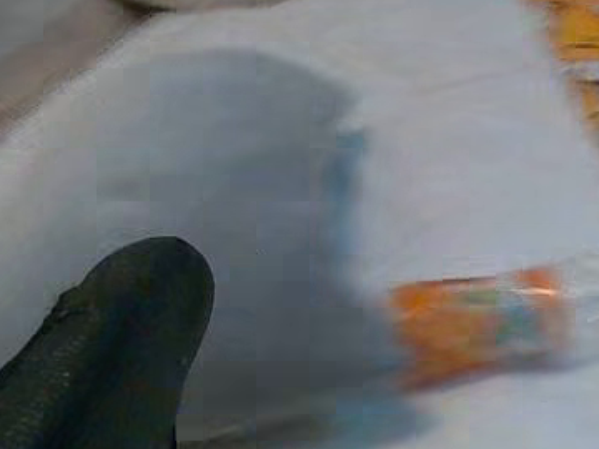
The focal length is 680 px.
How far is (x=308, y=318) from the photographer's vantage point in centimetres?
33.6

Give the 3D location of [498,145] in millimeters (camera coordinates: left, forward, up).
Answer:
(-181, 607, 72)

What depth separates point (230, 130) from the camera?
41.4 cm

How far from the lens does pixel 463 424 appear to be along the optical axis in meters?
0.365

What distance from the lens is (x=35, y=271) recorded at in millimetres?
354

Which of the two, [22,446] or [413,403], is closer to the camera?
[22,446]

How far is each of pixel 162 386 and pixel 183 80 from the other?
16.41 inches

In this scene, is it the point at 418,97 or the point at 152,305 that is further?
the point at 418,97

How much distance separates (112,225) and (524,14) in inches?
27.51

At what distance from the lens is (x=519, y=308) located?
36.4 centimetres

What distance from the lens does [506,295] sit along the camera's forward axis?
14.51 inches

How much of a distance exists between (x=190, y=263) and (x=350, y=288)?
0.840 ft

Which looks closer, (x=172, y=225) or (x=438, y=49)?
(x=172, y=225)

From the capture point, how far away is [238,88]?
470 millimetres

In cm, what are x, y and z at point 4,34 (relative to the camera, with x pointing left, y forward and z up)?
(41.7, 101.3, 27.1)

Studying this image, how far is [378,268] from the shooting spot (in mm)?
503

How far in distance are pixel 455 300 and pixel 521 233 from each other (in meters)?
0.148
